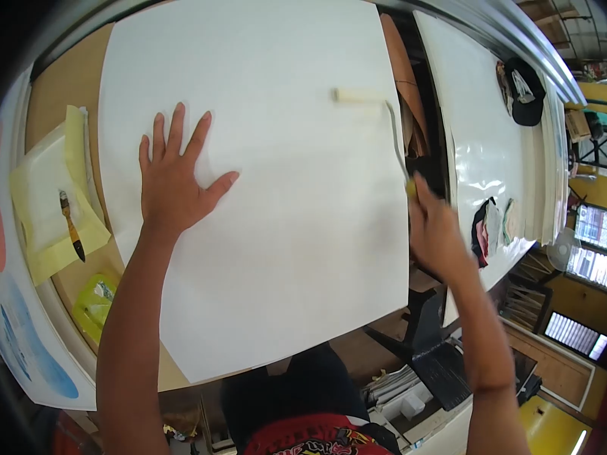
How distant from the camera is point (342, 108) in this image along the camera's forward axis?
34.2cm

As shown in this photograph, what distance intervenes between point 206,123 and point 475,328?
0.46 m

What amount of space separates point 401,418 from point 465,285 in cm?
182.2

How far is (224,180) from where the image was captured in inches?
12.03

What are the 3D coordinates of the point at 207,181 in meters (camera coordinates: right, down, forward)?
(-0.139, -0.066, 0.310)

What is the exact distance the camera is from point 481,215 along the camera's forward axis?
0.46m

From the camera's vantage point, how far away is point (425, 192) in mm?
304

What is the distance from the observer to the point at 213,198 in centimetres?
29.7

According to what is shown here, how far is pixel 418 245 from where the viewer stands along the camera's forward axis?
295 mm

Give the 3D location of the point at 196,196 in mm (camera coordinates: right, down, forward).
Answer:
(-141, -41, 280)

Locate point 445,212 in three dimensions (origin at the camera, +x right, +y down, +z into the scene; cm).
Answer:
(18.2, -2.2, 26.0)

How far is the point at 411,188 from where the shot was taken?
322mm

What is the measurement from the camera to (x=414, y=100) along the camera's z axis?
1.358 feet

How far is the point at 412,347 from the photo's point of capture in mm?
1003

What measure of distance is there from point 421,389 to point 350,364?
0.79 metres
